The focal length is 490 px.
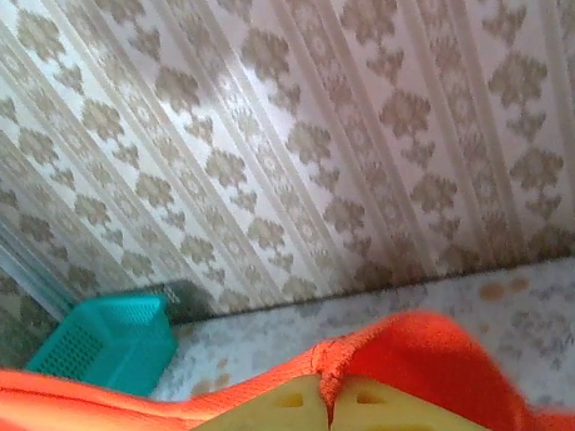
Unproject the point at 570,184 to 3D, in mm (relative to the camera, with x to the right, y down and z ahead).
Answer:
(385, -42, 635)

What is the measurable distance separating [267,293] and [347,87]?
436mm

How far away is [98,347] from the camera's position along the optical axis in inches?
40.78

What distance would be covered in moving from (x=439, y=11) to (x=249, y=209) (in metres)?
0.41

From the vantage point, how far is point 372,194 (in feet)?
2.36

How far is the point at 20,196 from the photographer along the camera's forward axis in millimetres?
891

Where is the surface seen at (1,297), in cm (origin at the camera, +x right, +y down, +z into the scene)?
(-53.3, 15.4, 95.0)

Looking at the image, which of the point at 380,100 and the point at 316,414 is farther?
the point at 380,100

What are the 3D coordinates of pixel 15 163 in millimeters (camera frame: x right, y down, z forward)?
(-452, -87, 844)

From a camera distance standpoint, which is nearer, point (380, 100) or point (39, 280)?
point (380, 100)

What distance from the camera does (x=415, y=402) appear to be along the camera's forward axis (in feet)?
0.25

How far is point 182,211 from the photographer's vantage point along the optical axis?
2.717 feet

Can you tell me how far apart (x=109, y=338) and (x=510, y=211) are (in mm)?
827

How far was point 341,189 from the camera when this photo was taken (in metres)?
0.73

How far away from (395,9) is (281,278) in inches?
19.56

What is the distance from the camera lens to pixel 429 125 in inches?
24.85

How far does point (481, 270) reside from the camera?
761 mm

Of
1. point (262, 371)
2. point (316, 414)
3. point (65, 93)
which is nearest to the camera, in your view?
point (316, 414)

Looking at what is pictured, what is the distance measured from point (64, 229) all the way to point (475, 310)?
728mm

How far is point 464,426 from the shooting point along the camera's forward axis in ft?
0.22

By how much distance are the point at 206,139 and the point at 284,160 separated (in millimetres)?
120

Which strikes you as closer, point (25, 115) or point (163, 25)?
point (163, 25)

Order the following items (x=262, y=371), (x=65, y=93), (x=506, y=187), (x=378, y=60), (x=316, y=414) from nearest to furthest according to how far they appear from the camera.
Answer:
(x=316, y=414), (x=378, y=60), (x=506, y=187), (x=65, y=93), (x=262, y=371)
